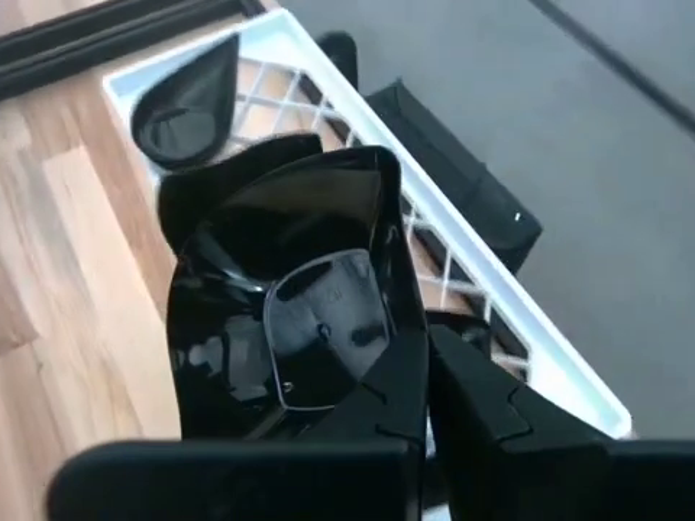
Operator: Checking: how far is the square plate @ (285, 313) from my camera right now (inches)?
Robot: ~5.8 inches
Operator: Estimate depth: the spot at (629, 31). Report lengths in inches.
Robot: ~72.2 inches
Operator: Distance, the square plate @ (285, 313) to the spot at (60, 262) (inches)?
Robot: ~14.5 inches
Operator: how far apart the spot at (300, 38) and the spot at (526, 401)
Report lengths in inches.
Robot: ~13.3 inches
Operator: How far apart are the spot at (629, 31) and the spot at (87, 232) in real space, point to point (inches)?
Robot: ~85.2 inches
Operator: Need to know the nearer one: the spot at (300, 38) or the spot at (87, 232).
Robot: the spot at (300, 38)
